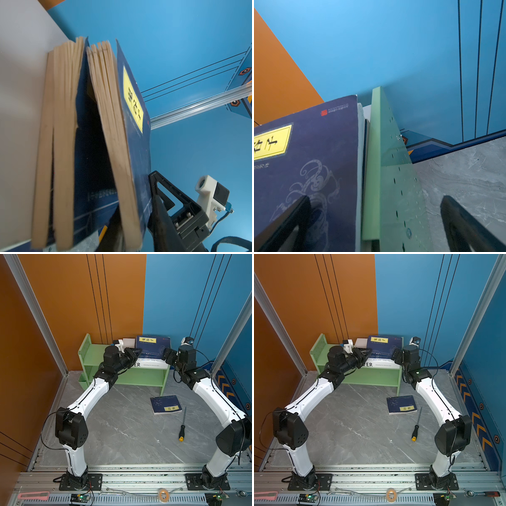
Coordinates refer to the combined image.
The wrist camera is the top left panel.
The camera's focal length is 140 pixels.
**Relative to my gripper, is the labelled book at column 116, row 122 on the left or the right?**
Hmm, left.

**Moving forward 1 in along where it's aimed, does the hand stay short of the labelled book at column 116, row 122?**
No

